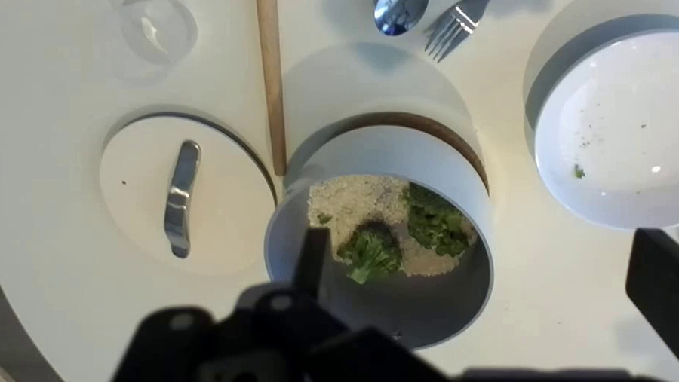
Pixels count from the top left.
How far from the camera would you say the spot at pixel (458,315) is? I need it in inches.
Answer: 19.8 inches
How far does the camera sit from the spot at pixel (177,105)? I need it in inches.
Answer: 22.8 inches
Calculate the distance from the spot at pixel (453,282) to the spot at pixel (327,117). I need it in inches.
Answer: 8.2 inches
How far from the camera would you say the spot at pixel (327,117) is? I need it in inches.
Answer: 21.5 inches
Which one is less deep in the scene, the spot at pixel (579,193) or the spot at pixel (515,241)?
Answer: the spot at pixel (579,193)
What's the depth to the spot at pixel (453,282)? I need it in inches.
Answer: 21.6 inches
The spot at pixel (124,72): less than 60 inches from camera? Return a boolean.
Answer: true
